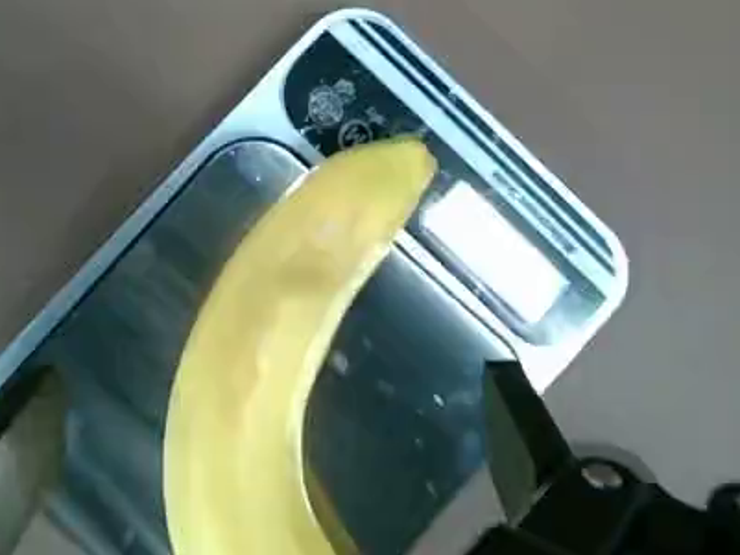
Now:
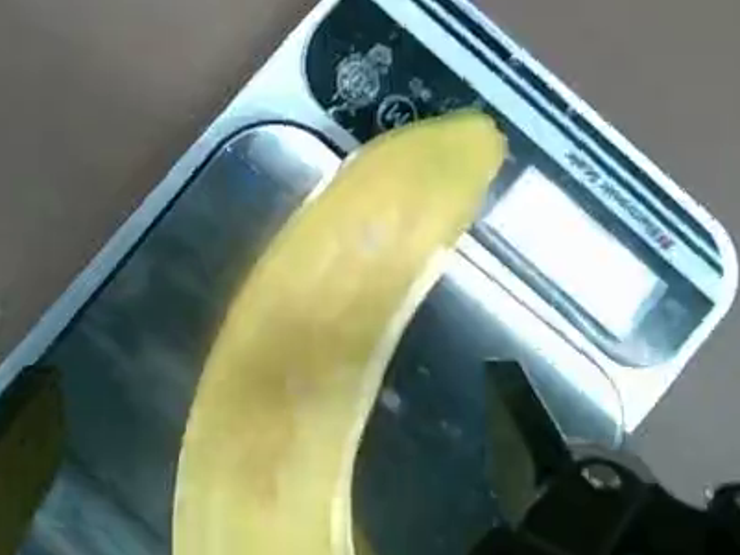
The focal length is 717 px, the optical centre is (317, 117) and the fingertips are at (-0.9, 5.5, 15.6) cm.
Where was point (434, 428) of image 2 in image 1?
[373, 385]
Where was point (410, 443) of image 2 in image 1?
[354, 397]
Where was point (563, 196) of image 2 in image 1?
[488, 206]
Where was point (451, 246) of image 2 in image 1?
[389, 241]
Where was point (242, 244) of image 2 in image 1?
[225, 234]
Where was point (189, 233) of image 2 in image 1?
[183, 225]
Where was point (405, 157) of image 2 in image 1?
[355, 171]
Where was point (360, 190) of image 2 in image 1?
[319, 196]
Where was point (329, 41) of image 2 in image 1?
[303, 74]
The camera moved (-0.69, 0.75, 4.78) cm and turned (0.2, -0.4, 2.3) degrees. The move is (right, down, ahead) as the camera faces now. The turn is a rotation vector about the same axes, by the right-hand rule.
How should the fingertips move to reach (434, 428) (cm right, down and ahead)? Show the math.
Match in image 1: (373, 385)
Lens distortion: small
Without the rotation = (373, 385) rotated by (-0.2, 0.4, -2.3) degrees = (389, 385)
Disparity in x = 389 - 434 = -45 px
Pixels from centre = 389 - 317 = 72 px
Depth = (focal length * move right - pixels from centre * move ahead) / disparity = (717 * (-0.69) - 72 * 4.78) / (-45) = (-494.73 - 344.16) / (-45) = -838.89 / (-45) = 18.6 cm
Right of the camera = (x - centre x) * depth / focal length = (434 - 317) * 18.6 / 717 = 3.0 cm
Down from the camera = (y - centre y) * depth / focal length = (428 - 117) * 18.6 / 717 = 8.1 cm
From the fingertips = (right, down, depth) - fingertips = (3.0, 8.1, 18.6) - (-0.9, 5.5, 15.6) = (3.9, 2.6, 3.0) cm
Would closing now pinch that exact spot? no
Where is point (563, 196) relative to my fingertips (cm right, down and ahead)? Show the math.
Match in image 1: (488, 206)
Lens distortion: small
Without the rotation = (488, 206) rotated by (-0.2, 0.4, -2.3) degrees = (497, 202)
Disparity in x = 497 - 563 = -66 px
Pixels from centre = 497 - 317 = 180 px
Depth = (focal length * move right - pixels from centre * move ahead) / disparity = (717 * (-0.69) - 180 * 4.78) / (-66) = (-494.73 - 860.4) / (-66) = -1355.13 / (-66) = 20.5 cm
Right of the camera = (x - centre x) * depth / focal length = (563 - 317) * 20.5 / 717 = 7.0 cm
Down from the camera = (y - centre y) * depth / focal length = (196 - 117) * 20.5 / 717 = 2.3 cm
From the fingertips = (right, down, depth) - fingertips = (7.0, 2.3, 20.5) - (-0.9, 5.5, 15.6) = (7.9, -3.2, 4.9) cm
Would closing now pinch that exact spot? no
